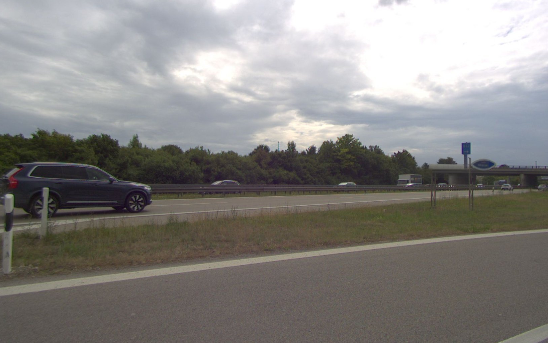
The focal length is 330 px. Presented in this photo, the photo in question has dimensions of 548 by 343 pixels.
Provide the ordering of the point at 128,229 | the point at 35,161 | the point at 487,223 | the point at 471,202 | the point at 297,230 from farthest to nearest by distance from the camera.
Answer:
the point at 35,161
the point at 471,202
the point at 487,223
the point at 297,230
the point at 128,229

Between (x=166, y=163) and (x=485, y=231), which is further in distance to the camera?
(x=166, y=163)

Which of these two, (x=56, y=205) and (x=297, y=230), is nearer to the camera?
(x=297, y=230)

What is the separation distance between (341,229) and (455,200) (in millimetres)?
18476

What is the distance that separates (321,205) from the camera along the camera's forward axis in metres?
16.5

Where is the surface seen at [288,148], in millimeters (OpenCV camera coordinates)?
(2811, -4355, 65549)

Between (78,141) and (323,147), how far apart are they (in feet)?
162

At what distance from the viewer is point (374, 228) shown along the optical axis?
28.7 ft

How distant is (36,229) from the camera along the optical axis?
6.69m

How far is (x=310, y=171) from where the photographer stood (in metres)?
64.7

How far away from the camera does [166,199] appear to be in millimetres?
17811

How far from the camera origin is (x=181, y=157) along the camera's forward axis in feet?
150

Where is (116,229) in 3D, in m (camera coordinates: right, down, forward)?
(-3.68, 1.30, 7.53)

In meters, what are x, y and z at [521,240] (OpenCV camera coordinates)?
(5.77, 1.54, 7.95)

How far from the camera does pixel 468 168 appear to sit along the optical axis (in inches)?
686

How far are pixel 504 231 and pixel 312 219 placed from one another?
525 centimetres

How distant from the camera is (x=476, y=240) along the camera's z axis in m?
7.64

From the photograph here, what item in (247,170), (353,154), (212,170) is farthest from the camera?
(353,154)

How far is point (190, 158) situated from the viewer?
175 ft

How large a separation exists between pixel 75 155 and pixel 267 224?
117 ft

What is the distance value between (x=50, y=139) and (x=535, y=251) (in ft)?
138

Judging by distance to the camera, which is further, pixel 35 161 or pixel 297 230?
pixel 35 161

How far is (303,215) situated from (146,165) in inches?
1301
